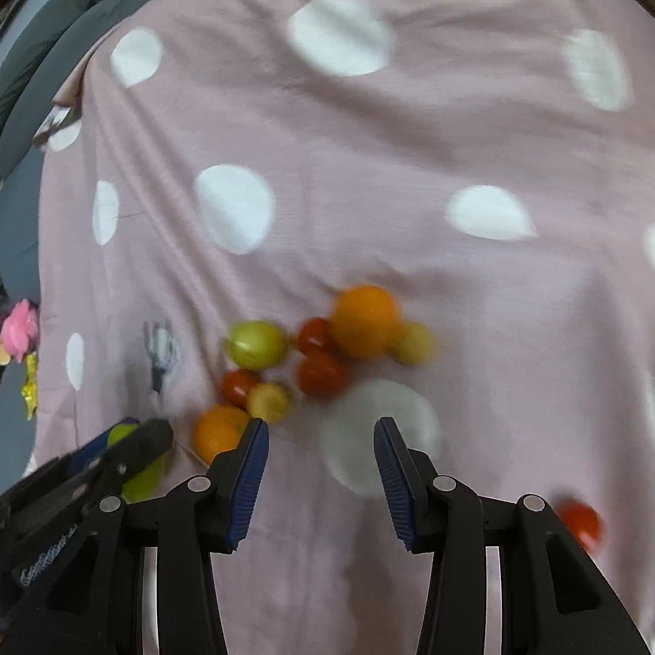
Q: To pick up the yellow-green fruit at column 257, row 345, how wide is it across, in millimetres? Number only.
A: 43
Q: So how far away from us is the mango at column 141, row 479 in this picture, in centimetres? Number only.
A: 12.7
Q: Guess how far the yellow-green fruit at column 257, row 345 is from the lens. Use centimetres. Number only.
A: 19.3
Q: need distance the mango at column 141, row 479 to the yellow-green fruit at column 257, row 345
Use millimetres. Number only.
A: 107
